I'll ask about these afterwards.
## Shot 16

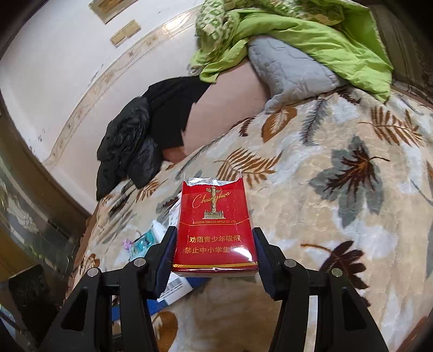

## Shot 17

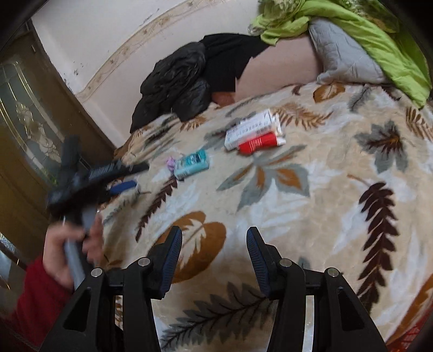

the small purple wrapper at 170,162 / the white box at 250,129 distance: 0.189 m
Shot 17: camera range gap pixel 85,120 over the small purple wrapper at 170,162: 0.475 m
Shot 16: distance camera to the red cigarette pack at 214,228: 0.108 m
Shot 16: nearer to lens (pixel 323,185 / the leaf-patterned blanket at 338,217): The leaf-patterned blanket at 338,217
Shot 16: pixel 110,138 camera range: 0.575 m
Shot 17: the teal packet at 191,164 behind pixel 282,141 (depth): 0.064 m
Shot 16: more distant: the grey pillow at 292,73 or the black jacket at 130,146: The black jacket
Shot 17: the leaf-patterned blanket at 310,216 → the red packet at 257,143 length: 0.157 m
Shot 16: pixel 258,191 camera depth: 0.262 m
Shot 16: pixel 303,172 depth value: 0.226 m
